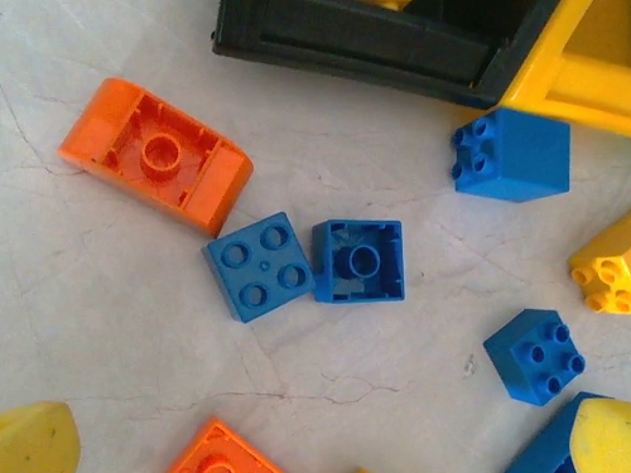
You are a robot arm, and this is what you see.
<question>If a robot correctly reported which side of the orange lego at [138, 143] the blue lego at [513, 155] is on, what did it report, right or left?
(a) left
(b) right</question>
<answer>(b) right</answer>
<question>If the orange lego at [138, 143] tows the blue lego at [513, 155] behind it, which way is the pair heading in the image, right or left?
(a) right
(b) left</question>
<answer>(b) left</answer>
